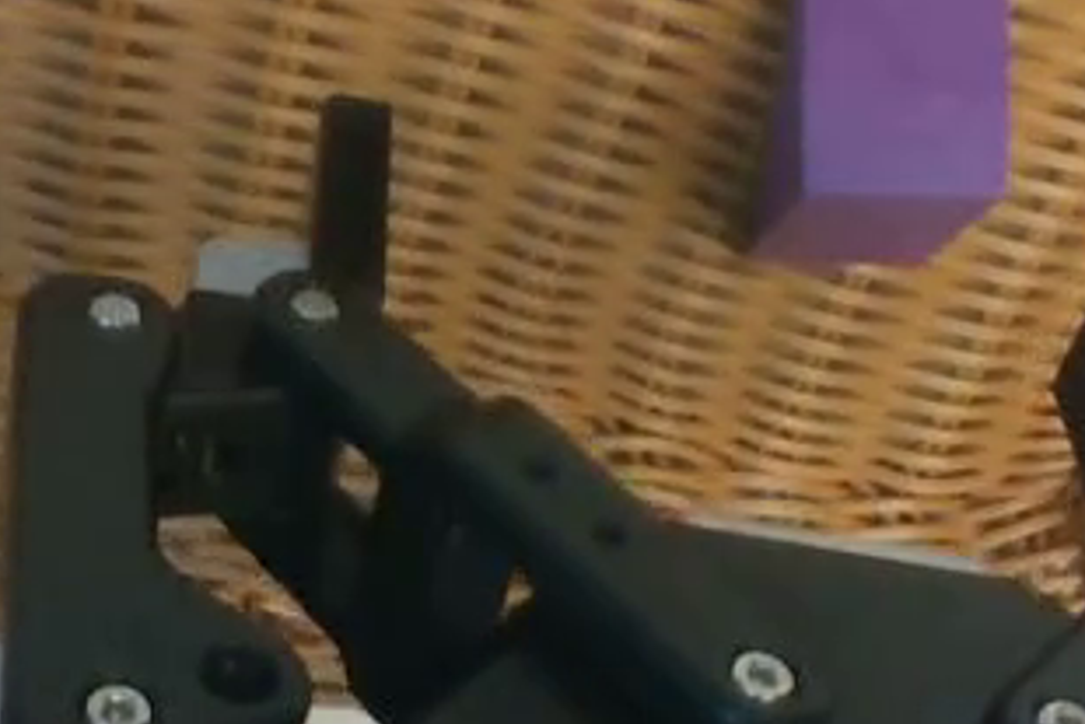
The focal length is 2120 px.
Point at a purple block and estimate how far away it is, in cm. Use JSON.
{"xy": [894, 117], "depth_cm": 30.1}
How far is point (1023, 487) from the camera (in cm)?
37.4
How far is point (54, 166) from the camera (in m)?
0.323
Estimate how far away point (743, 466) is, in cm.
36.9
